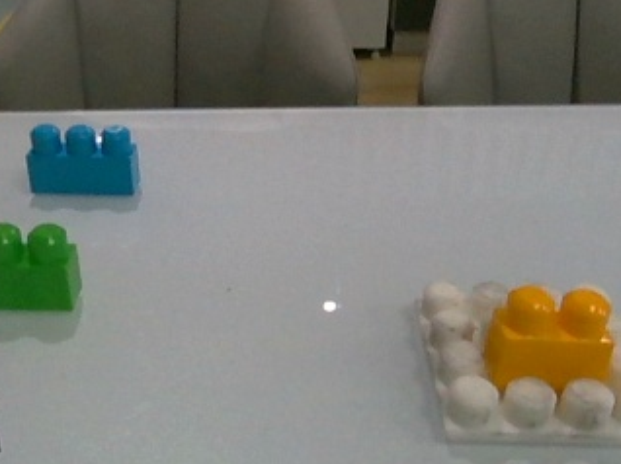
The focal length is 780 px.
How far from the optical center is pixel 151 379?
49.1 cm

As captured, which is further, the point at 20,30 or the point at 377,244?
the point at 20,30

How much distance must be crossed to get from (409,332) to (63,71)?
671mm

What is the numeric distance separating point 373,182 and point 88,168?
10.48 inches

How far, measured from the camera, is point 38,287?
53.0 centimetres

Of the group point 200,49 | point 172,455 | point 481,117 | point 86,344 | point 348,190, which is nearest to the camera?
point 172,455

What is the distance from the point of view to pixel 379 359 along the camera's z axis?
0.52m

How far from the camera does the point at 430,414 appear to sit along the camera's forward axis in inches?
18.80

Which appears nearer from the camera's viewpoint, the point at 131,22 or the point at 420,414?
the point at 420,414

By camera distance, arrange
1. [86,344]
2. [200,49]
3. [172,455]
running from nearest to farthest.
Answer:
[172,455] → [86,344] → [200,49]

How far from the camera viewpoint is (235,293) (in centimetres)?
57.7

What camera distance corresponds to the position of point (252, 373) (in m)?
0.50

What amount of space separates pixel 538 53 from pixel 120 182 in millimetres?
642

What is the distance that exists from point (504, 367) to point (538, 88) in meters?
0.70

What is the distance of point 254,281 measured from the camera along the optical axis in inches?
23.29

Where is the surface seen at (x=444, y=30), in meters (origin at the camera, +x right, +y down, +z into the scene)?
(0.170, -0.262, 1.030)

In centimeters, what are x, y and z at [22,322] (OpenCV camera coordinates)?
(-20.3, 6.4, 53.2)

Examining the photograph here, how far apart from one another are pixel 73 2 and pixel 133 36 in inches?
3.56

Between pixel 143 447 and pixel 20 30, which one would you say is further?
pixel 20 30

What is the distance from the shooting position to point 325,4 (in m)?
1.01

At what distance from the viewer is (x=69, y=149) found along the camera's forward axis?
0.68 meters

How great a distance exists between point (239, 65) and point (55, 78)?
0.24 meters

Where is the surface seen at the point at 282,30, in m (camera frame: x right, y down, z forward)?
(-0.038, -0.261, 1.006)
